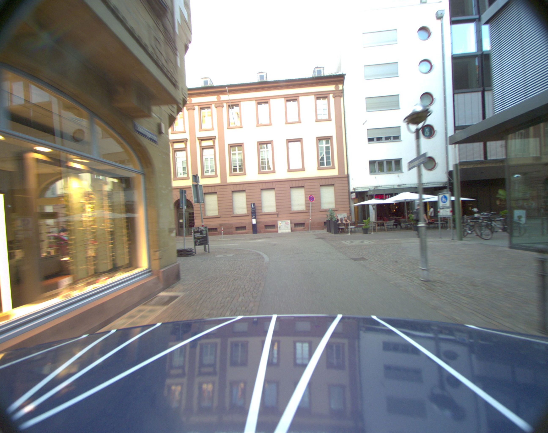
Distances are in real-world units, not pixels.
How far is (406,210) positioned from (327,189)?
7633 millimetres

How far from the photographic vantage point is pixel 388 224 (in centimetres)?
1403

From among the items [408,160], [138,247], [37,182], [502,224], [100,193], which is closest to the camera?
[100,193]

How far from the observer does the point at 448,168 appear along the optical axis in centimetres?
1684

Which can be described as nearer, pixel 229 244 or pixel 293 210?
pixel 229 244

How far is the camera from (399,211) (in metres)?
23.8

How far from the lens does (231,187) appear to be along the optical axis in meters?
17.8

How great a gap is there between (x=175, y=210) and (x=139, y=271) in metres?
16.0

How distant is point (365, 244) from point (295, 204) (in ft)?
29.5

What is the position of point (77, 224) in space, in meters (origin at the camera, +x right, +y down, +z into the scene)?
(-3.15, 0.09, 3.07)

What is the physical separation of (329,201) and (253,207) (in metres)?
6.95

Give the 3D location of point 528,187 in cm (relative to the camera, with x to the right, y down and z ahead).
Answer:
(2223, -269, 1690)

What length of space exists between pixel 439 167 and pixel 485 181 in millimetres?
4449

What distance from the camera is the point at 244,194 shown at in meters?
18.0

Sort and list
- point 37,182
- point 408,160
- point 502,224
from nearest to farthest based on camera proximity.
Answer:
point 37,182 → point 502,224 → point 408,160

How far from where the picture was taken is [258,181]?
1775cm

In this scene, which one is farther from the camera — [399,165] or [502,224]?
[399,165]

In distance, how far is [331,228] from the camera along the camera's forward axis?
1426 centimetres

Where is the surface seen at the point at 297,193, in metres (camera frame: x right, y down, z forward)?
(2.11, -2.34, 17.76)

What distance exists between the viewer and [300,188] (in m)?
17.7

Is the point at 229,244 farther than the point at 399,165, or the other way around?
the point at 399,165

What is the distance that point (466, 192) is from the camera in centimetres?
1686

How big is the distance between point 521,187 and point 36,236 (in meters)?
35.6
